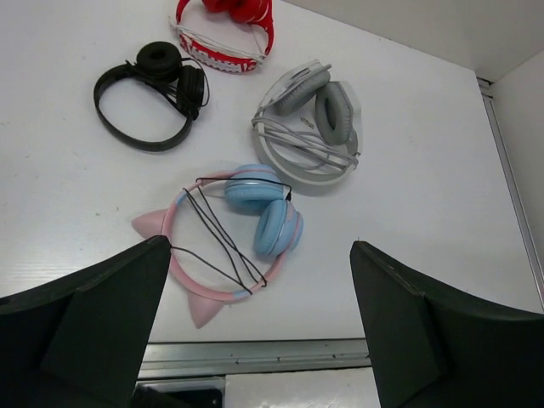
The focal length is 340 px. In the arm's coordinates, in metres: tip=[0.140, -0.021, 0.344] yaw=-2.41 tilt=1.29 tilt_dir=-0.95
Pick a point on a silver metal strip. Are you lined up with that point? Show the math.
Silver metal strip: pixel (182, 360)
Going straight down, the gripper lands at: (172, 307)
Error right in the image ≈ 0.021 m
Error up in the image ≈ -0.065 m
Image right, in the arm's axes = (cos(yaw), sin(yaw)) = (cos(-2.41), sin(-2.41)) = (-0.744, -0.668)
Image up, in the arm's axes = (-sin(yaw), cos(yaw)) = (0.668, -0.744)
Move = error right × image right + error up × image up = 0.021 × (-0.744, -0.668) + (-0.065) × (0.668, -0.744) = (-0.059, 0.034) m
Goal = tip + move = (0.140, -0.021) + (-0.059, 0.034) = (0.081, 0.013) m
Length of the move = √((-0.059)² + 0.034²) = 0.068 m
Lined up (within 0.02 m)? 0.068 ≥ 0.02, so no
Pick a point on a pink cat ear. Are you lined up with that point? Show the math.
Pink cat ear: pixel (148, 224)
Going straight down, the gripper lands at: (172, 307)
Error right in the image ≈ -0.046 m
Error up in the image ≈ 0.109 m
Image right, in the arm's axes = (cos(yaw), sin(yaw)) = (cos(-2.41), sin(-2.41)) = (-0.744, -0.668)
Image up, in the arm's axes = (-sin(yaw), cos(yaw)) = (0.668, -0.744)
Move = error right × image right + error up × image up = -0.046 × (-0.744, -0.668) + 0.109 × (0.668, -0.744) = (0.107, -0.050) m
Goal = tip + move = (0.140, -0.021) + (0.107, -0.050) = (0.247, -0.071) m
Length of the move = √(0.107² + (-0.050)²) = 0.118 m
Lined up (within 0.02 m)? 0.118 ≥ 0.02, so no
